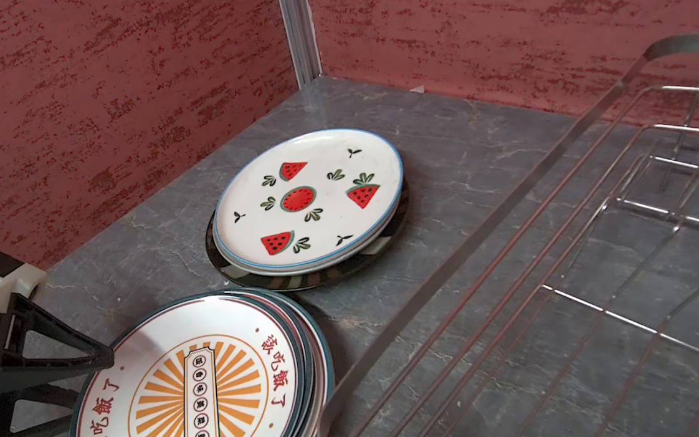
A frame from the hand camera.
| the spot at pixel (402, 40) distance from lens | 67.1 cm. |
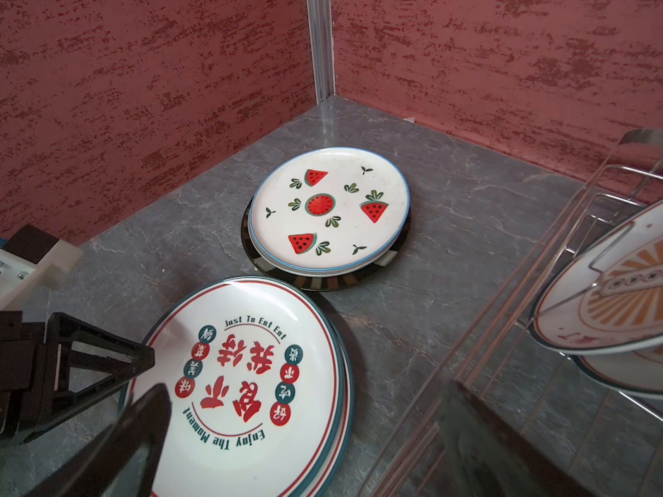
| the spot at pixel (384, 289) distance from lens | 33.0 cm. |
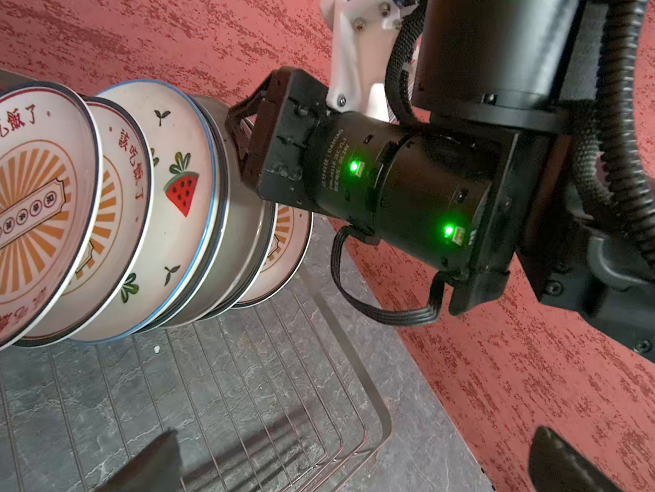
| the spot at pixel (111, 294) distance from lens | 24.1 cm. |
